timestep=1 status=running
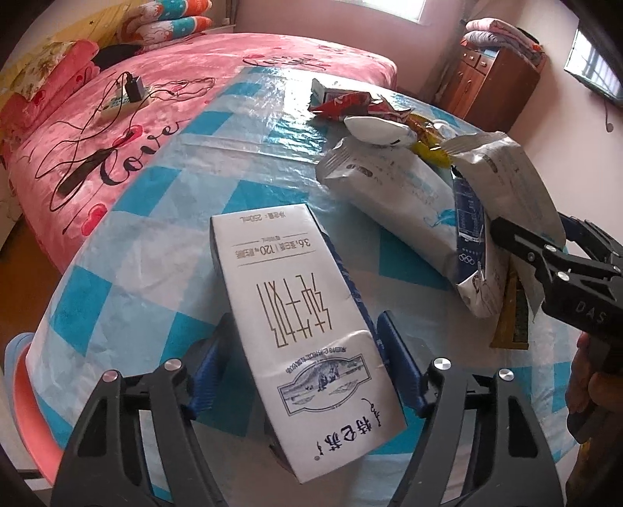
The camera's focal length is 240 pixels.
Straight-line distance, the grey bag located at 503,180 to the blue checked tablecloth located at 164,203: 247 mm.
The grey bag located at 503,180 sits 117 mm from the camera.
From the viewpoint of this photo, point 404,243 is 166 mm away.
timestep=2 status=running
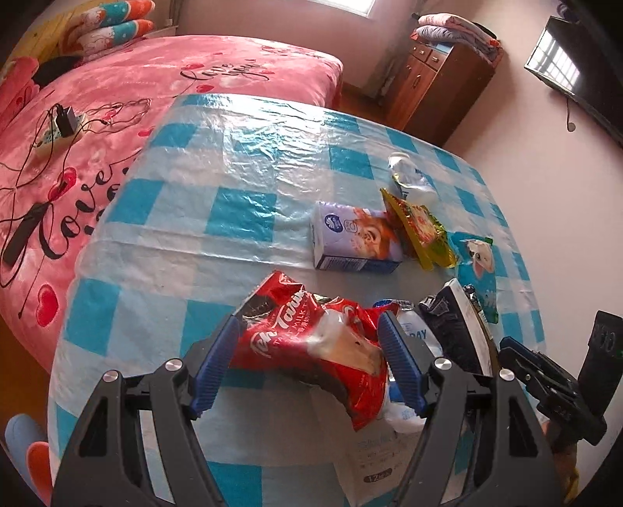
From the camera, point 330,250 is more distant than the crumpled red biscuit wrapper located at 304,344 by 64 mm.
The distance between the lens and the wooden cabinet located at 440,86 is 963 mm.
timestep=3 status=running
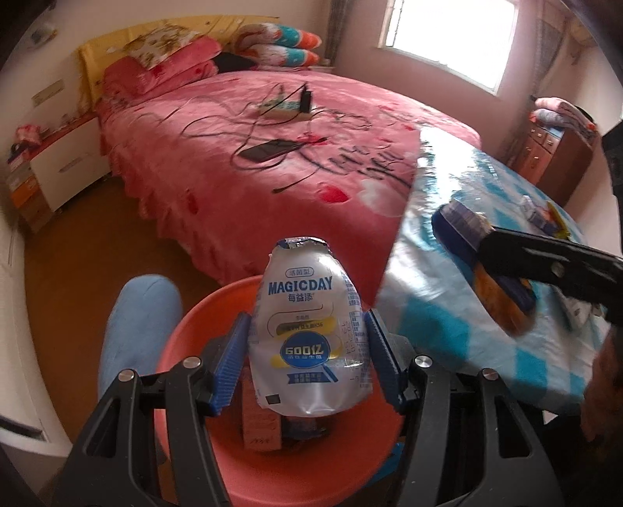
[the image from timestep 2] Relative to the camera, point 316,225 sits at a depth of 189 mm.
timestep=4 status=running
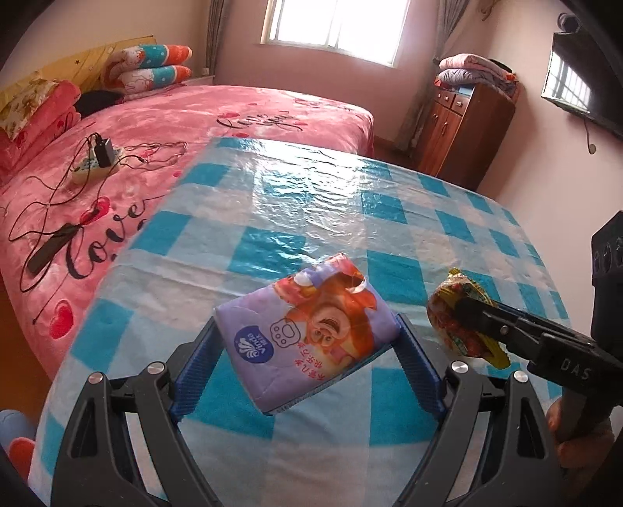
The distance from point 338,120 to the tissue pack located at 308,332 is 962 mm.
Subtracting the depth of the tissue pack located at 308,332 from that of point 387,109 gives 1867 mm.
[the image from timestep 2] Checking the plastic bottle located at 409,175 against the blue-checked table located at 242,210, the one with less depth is the blue-checked table.
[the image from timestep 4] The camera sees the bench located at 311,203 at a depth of 256 mm.
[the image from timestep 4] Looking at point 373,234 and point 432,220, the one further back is point 432,220.
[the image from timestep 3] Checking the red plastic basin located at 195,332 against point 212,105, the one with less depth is the red plastic basin located at 195,332.
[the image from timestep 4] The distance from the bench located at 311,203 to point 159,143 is 581 mm.
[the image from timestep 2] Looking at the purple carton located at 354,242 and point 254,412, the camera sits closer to point 254,412.
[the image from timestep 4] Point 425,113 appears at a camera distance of 1757 mm.
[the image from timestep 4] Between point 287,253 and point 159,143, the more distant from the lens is point 159,143.
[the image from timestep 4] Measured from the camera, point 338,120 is 856 mm away.
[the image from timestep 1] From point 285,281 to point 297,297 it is 9 mm.
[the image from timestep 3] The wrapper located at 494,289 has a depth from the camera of 83 mm.
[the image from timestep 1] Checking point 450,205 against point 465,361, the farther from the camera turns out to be point 450,205.
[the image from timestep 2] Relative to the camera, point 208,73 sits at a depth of 535 mm.
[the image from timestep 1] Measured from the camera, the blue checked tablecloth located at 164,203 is 157 mm away.
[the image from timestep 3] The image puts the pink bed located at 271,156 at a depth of 444 mm.
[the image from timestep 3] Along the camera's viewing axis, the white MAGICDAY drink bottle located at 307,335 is 104 mm out.
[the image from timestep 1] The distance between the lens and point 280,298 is 97 mm.
